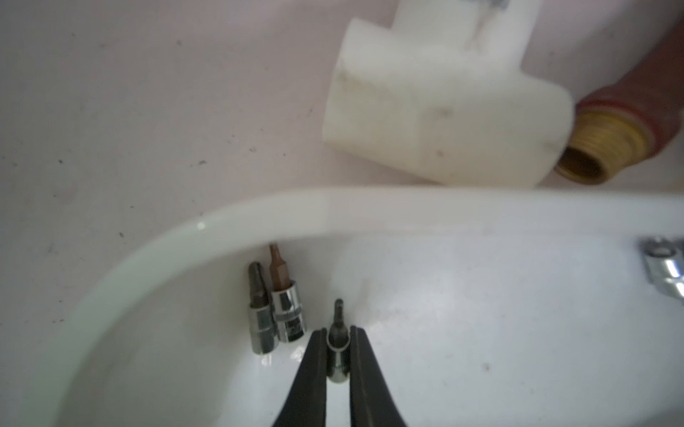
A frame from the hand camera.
Input: Determine the distance from pixel (317, 357) to pixel (523, 280).
A) 28 mm B) 91 mm C) 50 mm
Output: B) 91 mm
Input: depth from camera for pixel (317, 357)
A) 78 mm B) 49 mm
Output: A) 78 mm
Input: What's the depth of pixel (188, 16) in this frame?
A) 377 mm B) 84 mm C) 138 mm D) 229 mm
Output: B) 84 mm
Input: From where the camera stands, is pixel (512, 386) or pixel (584, 151) closer?
A) pixel (584, 151) B) pixel (512, 386)
Output: A) pixel (584, 151)
Input: how far away is pixel (523, 280) from the camera in this shot
A) 186 mm B) 102 mm
Output: B) 102 mm
